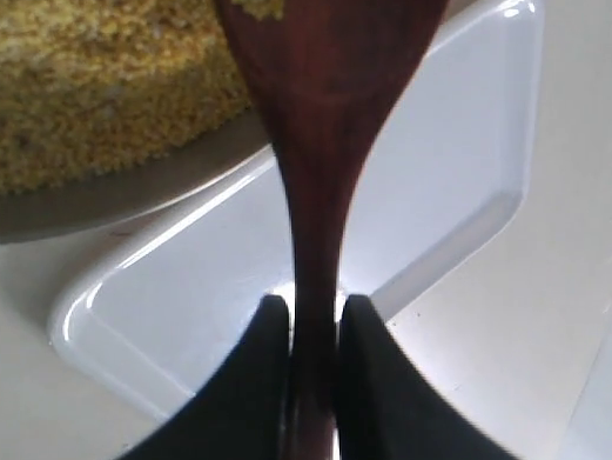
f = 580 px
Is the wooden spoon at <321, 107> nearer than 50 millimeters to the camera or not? No.
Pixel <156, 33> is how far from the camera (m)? It's roughly 0.112 meters from the lens.
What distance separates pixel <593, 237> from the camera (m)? Maybe 0.566 meters.
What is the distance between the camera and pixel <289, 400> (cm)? Around 11.0 centimeters.
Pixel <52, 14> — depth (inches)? Roughly 3.9 inches from the viewpoint.
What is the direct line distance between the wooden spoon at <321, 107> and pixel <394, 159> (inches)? Close to 8.1 inches.
